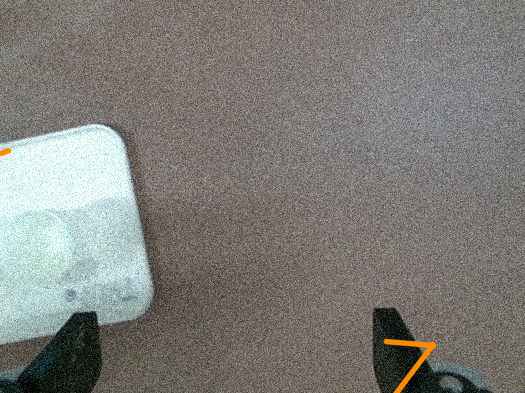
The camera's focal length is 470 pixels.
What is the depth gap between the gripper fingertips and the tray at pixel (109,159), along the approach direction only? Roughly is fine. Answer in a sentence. The remaining forward travel before the fingers are even with the tray at pixel (109,159) is 14 inches.
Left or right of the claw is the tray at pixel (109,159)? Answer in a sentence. For alignment with the tray at pixel (109,159), the direction of travel is left.
